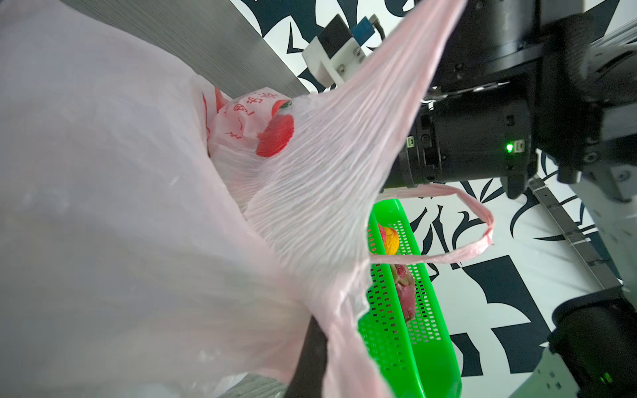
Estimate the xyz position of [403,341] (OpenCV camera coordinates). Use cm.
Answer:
(9.6, 16.9, 27.0)

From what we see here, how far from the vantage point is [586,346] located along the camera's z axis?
0.236m

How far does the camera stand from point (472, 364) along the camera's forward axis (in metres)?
0.654

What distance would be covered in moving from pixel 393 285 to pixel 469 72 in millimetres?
254

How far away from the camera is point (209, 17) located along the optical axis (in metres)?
0.360

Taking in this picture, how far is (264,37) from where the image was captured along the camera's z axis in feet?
1.773

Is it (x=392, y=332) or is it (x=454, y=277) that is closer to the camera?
(x=392, y=332)

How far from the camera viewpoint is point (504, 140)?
131mm

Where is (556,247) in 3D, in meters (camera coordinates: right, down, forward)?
(0.654, 0.147, 0.624)

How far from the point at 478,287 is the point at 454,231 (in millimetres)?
172

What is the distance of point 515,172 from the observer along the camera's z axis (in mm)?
140

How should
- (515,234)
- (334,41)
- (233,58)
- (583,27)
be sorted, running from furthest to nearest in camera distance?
(515,234), (233,58), (334,41), (583,27)

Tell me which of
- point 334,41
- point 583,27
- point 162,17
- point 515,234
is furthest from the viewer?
point 515,234

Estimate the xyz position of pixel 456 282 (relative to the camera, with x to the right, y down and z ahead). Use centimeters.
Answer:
(43.5, 28.0, 73.2)

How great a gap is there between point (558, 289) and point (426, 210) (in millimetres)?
394

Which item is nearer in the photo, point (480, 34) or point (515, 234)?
point (480, 34)

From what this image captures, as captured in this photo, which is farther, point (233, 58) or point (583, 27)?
point (233, 58)

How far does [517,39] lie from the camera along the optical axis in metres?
0.112

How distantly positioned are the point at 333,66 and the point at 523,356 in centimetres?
84.8

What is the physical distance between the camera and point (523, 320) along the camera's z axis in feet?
2.034

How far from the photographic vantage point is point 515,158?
13.3cm

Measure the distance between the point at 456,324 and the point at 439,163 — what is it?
0.765 metres

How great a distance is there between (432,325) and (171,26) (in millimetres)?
636
